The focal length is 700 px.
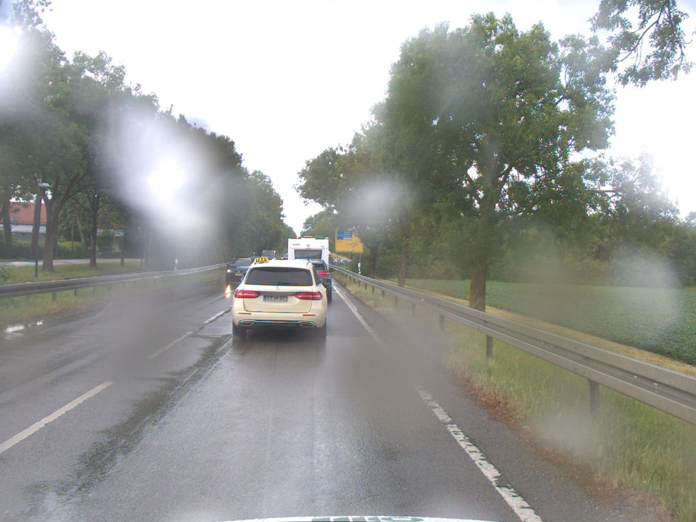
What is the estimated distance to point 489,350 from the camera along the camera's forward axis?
1150 cm

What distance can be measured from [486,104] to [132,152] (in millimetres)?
29810

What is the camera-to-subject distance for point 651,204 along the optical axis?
2138 centimetres

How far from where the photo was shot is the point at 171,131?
49883 millimetres

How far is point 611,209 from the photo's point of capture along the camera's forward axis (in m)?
23.6

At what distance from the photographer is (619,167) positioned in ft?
72.2

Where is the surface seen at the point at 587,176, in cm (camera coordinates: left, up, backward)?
(-657, 221, -1943)

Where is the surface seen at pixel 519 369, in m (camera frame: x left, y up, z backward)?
(-2.27, -1.37, -9.38)

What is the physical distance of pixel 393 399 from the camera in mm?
7817

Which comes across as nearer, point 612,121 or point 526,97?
point 526,97

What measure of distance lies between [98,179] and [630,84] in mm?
41734

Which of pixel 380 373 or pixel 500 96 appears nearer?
pixel 380 373

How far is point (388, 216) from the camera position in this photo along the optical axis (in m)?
41.4

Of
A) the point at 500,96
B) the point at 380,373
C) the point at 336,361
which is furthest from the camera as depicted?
the point at 500,96

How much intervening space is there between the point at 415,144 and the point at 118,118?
26557 mm

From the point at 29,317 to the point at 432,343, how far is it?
9982 millimetres

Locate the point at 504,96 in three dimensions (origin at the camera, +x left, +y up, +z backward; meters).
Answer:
(-4.36, 4.36, -19.64)

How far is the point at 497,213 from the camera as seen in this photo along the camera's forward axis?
68.3 feet

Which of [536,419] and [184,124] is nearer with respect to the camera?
[536,419]

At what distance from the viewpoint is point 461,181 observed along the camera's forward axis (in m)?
24.1

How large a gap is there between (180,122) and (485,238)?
35181 mm

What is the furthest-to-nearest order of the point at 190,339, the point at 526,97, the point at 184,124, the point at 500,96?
the point at 184,124, the point at 526,97, the point at 500,96, the point at 190,339

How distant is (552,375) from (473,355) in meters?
1.54
